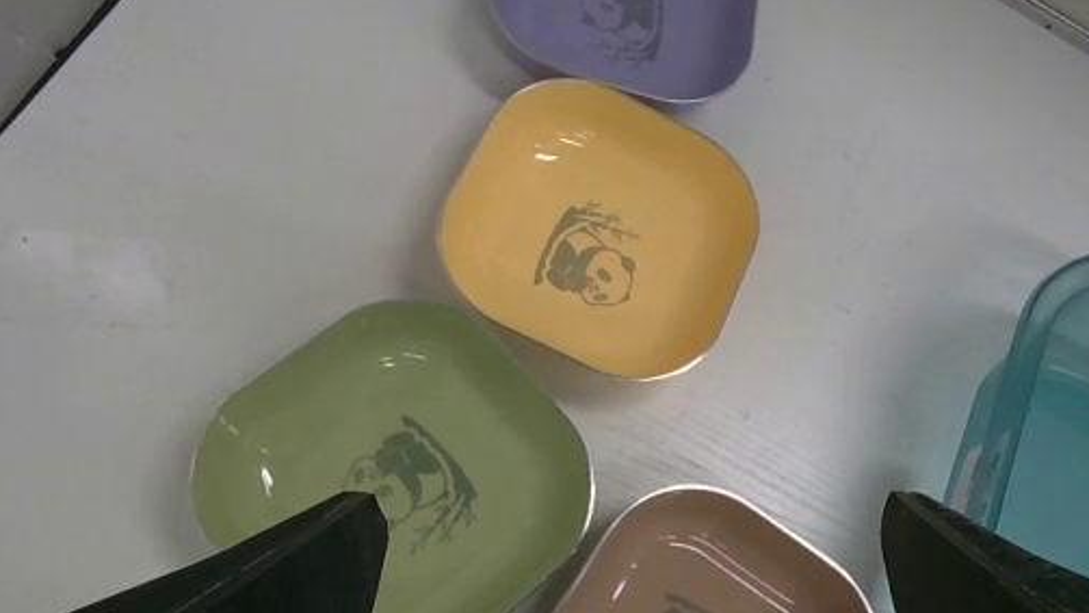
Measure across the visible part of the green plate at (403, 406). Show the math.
Real span ≈ 14.1 cm
Opposite edges: (283, 363), (510, 610)
Span in the image = √((510 − 283)² + (610 − 363)²) = 335 px
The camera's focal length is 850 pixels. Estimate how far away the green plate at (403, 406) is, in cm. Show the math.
Depth = focal length × real span / span in the image = 850 × 14.1 / 335 = 35.8 cm
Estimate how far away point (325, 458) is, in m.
0.373
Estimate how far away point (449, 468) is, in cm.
38.6
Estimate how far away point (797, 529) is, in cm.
42.6
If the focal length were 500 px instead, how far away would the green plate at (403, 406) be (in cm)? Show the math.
Depth = focal length × real span / span in the image = 500 × 14.1 / 335 = 21.0 cm
